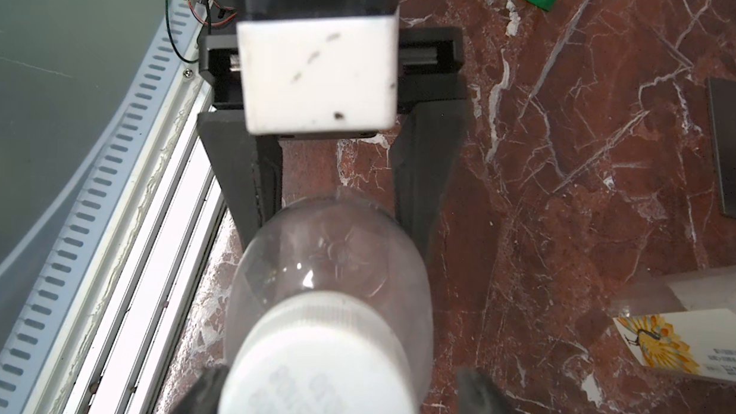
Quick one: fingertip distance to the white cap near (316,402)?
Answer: around 2.3 cm
